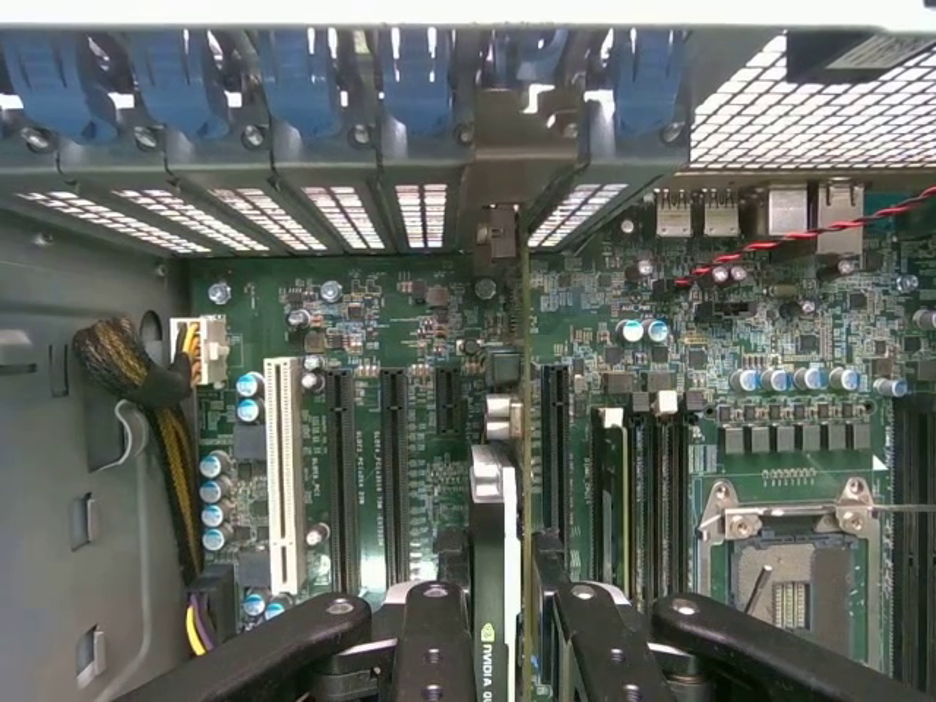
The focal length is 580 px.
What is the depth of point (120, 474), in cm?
17.7
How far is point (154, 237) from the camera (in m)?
0.17
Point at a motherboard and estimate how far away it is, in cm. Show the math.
Pixel: (712, 417)
Edge pixels: (198, 411), (893, 444)
Size in the image = sqrt((893 - 198)**2 + (444 - 411)**2) = 696 px
Real size ~ 27.5 cm
Depth = focal length * real size / size in the image = 580 * 27.5 / 696 = 22.9 cm
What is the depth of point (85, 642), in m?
0.16
